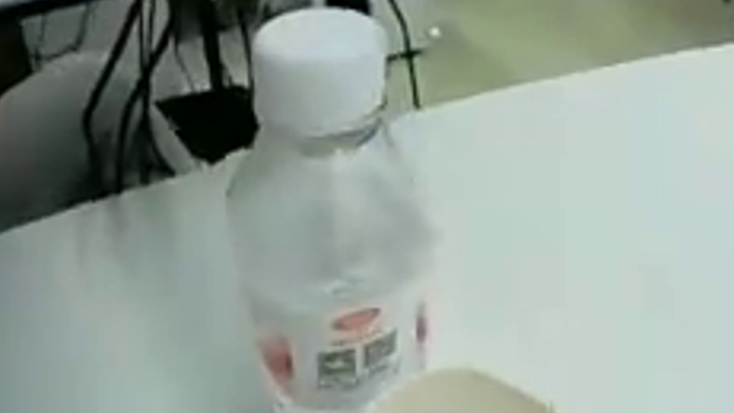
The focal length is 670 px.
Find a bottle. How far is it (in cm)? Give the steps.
Location: (328, 233)
Opposite edges: (236, 262), (425, 219)
Span in pixels = sqrt((425 - 236)^2 + (262 - 219)^2) = 194 px
Actual span ≈ 5.3 cm
Depth = focal length * actual span / span in pixels = 670 * 5.3 / 194 = 18.3 cm
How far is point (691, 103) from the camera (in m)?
0.48
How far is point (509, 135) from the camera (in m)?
0.44
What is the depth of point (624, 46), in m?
2.29
